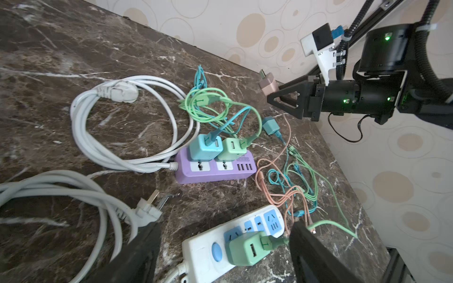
If this photo were mirrored horizontally, would the white plug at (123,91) appear to the left or right of the teal charger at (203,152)? right
Drawing a vertical line through the white power strip at (205,255), how many of the white plug and the white power strip at (205,255) lie strictly to its left in the picture: none or one? one
If you set aside whichever of the purple power strip at (243,170) and the white power strip at (205,255) is farther from the camera, is the purple power strip at (243,170) what remains? no
In a depth map from this camera where larger values mean farther, would the white power strip at (205,255) have a larger value than the purple power strip at (243,170)? no
